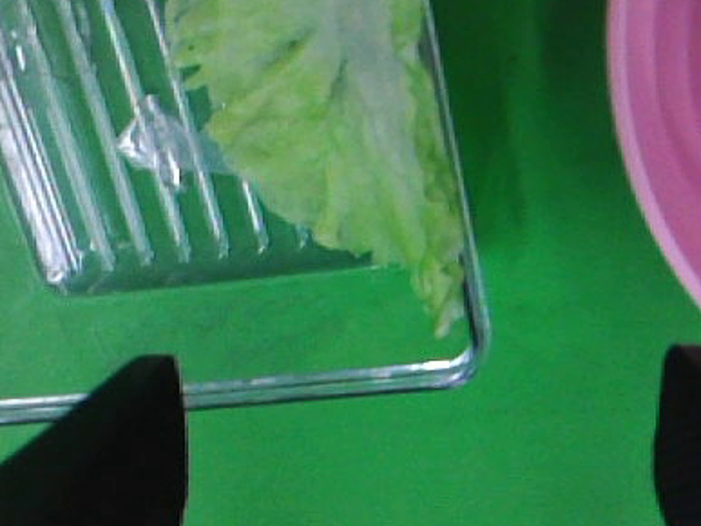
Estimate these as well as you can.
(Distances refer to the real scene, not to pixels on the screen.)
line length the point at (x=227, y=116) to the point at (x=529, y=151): 7.4 centimetres
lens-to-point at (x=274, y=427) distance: 26.3 centimetres
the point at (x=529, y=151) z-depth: 21.3 centimetres
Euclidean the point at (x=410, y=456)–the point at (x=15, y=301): 11.9 centimetres
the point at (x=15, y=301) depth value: 26.1 centimetres
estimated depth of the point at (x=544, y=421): 24.5 centimetres
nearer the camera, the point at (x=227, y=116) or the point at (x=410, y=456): the point at (x=227, y=116)
